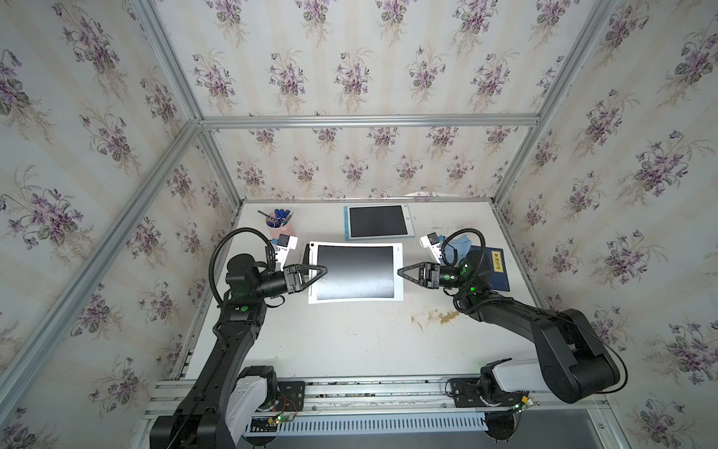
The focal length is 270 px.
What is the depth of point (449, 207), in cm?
122.8
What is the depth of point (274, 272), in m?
0.659
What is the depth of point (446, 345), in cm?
85.0
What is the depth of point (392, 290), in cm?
73.5
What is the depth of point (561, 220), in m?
0.916
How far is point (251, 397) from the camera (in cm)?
57.1
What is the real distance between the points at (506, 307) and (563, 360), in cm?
14.9
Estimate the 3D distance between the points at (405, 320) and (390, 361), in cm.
13.7
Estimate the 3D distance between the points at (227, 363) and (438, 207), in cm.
100.6
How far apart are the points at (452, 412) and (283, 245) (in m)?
0.630
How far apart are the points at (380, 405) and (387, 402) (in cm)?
1.8
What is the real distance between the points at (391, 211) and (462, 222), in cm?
30.2
